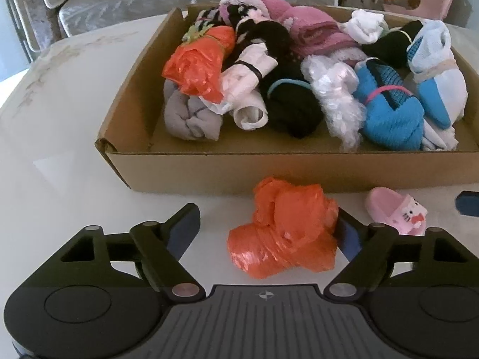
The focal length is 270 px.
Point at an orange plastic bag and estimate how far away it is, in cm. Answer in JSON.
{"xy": [291, 230], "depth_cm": 12.8}
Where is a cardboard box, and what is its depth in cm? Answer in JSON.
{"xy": [154, 161], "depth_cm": 14.4}
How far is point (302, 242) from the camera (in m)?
0.12
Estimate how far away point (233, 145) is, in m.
0.20
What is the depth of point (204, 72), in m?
0.15
